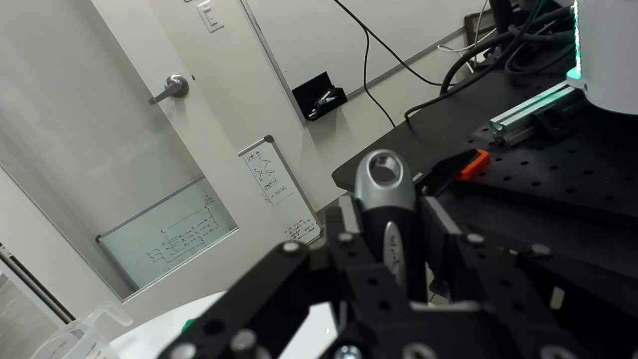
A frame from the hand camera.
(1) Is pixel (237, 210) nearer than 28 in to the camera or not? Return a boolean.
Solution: false
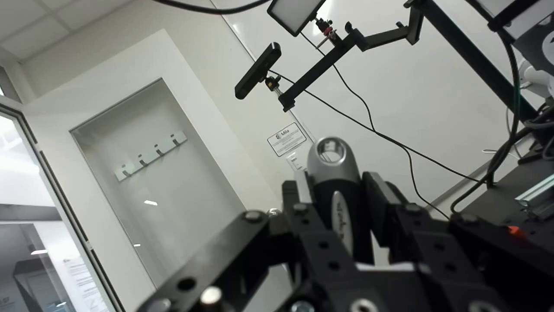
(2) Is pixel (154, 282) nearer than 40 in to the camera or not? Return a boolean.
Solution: false
